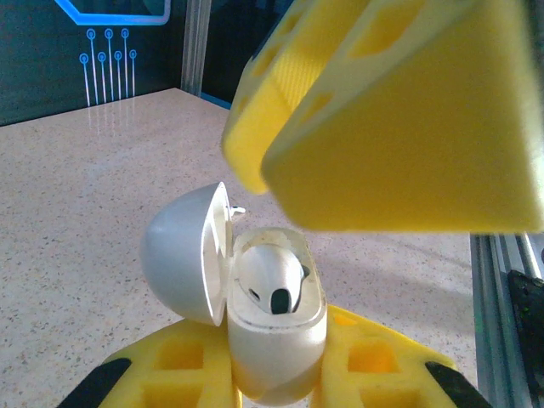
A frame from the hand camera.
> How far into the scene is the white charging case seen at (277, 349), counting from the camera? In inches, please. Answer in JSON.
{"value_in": 2.3}
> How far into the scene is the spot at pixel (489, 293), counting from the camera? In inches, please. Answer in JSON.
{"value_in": 17.8}
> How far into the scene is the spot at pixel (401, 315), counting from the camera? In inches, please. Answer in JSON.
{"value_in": 14.5}
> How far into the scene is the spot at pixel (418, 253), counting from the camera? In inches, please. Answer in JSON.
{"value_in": 18.6}
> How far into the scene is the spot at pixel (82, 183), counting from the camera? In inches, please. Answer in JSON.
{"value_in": 17.0}
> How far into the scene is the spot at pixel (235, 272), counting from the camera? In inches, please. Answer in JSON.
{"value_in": 2.8}
